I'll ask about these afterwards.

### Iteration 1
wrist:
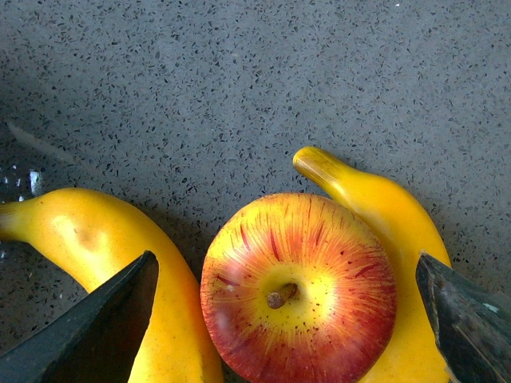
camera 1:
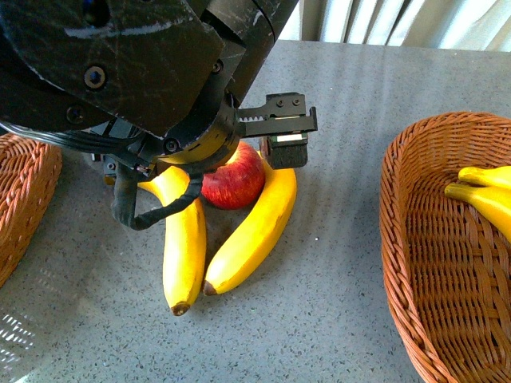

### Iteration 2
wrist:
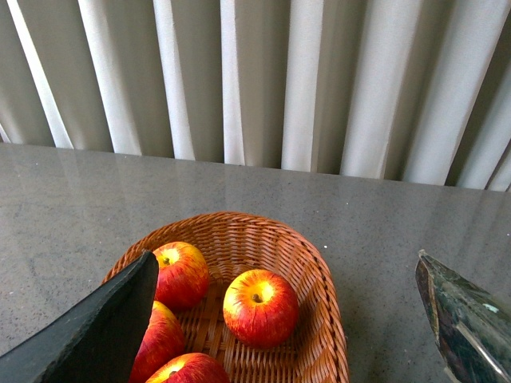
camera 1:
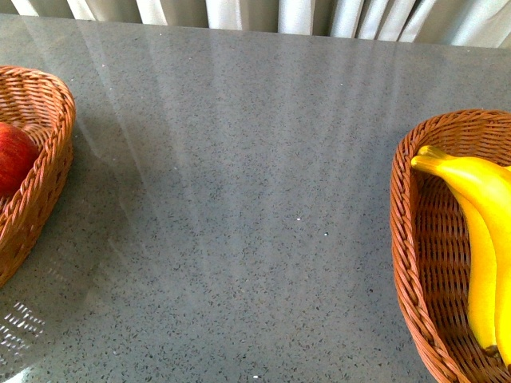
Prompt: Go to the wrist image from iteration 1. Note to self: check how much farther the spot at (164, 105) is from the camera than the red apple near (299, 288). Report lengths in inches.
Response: 2.6 inches, approximately.

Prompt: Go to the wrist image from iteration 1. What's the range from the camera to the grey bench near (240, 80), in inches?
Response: Around 7.2 inches.

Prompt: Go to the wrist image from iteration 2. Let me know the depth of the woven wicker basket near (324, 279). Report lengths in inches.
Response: About 12.7 inches.

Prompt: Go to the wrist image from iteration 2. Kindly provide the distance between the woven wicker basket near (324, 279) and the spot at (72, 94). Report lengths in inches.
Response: approx 26.9 inches

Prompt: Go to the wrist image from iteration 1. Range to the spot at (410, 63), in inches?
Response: 7.6 inches or so.

